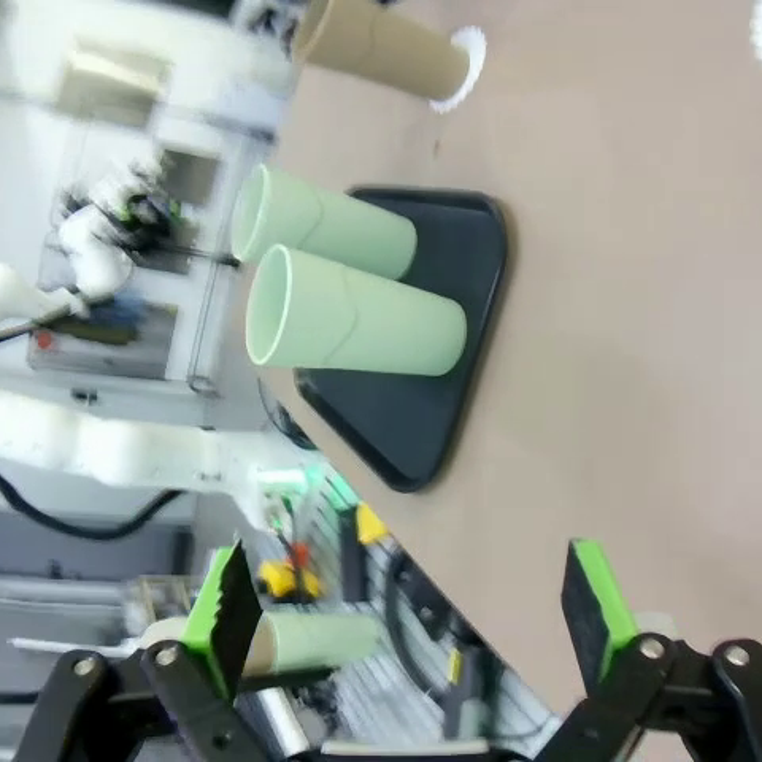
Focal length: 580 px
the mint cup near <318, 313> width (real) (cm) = 7.0
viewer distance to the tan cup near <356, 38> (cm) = 42.8
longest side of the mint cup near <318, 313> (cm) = 17.2
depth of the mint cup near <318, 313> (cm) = 37.8
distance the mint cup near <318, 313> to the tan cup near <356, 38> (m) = 0.258
